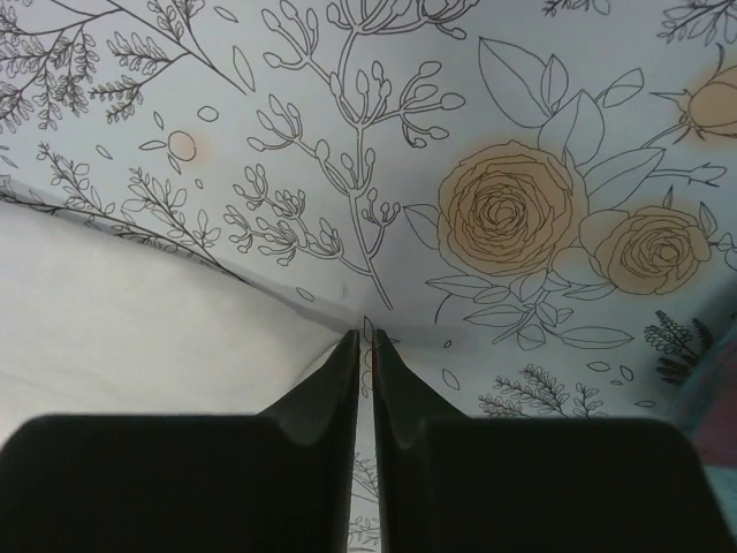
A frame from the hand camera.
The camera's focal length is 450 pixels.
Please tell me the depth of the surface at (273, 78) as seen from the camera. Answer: approx. 120 mm
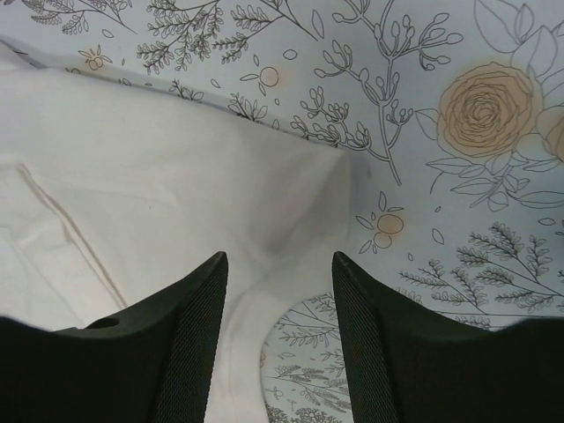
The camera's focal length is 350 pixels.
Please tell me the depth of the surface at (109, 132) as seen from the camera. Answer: approx. 194 mm
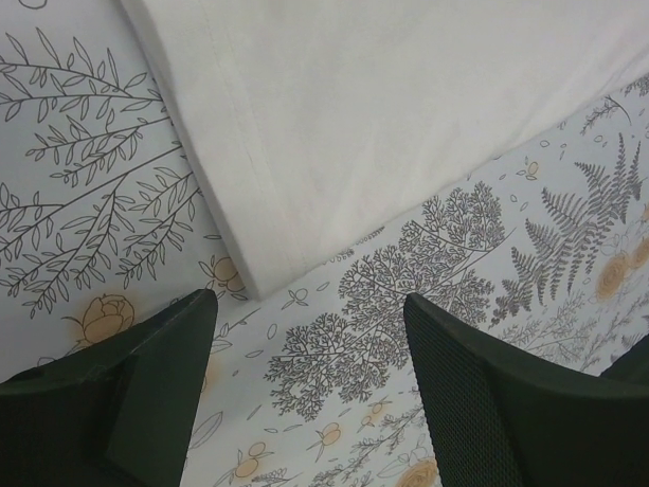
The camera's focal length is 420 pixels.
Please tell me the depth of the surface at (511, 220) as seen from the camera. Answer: approx. 236 mm
